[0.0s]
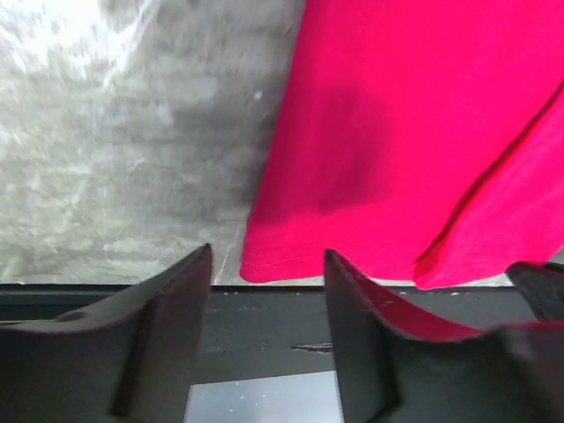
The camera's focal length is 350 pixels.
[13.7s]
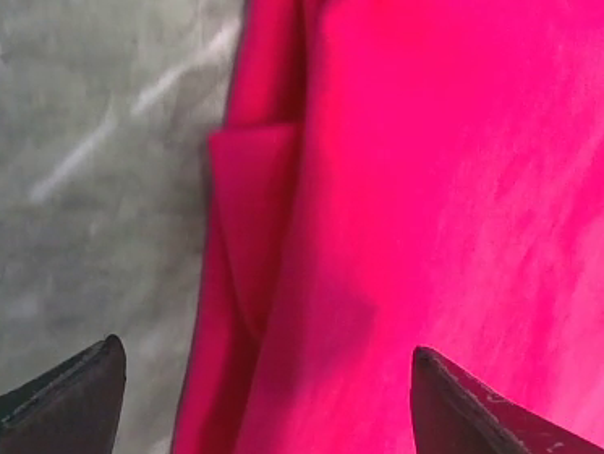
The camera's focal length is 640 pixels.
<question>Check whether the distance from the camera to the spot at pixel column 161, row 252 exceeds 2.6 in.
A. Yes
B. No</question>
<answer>A. Yes</answer>
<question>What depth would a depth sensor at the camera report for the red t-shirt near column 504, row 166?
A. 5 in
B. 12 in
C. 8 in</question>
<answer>C. 8 in</answer>
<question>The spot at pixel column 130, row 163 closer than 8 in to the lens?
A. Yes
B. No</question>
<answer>A. Yes</answer>
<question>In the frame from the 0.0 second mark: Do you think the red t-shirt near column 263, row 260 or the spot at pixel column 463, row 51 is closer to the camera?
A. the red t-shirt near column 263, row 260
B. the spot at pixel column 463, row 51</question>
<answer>B. the spot at pixel column 463, row 51</answer>
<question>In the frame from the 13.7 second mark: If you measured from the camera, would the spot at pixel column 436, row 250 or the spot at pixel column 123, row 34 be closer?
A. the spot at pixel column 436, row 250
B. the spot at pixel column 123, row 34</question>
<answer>B. the spot at pixel column 123, row 34</answer>
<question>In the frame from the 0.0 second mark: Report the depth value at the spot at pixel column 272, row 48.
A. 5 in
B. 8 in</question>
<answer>A. 5 in</answer>
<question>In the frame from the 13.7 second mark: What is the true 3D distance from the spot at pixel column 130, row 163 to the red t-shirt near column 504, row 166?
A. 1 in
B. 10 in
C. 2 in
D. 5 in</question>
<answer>D. 5 in</answer>
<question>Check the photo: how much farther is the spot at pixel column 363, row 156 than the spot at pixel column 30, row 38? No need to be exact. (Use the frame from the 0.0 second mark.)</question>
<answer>2 in</answer>
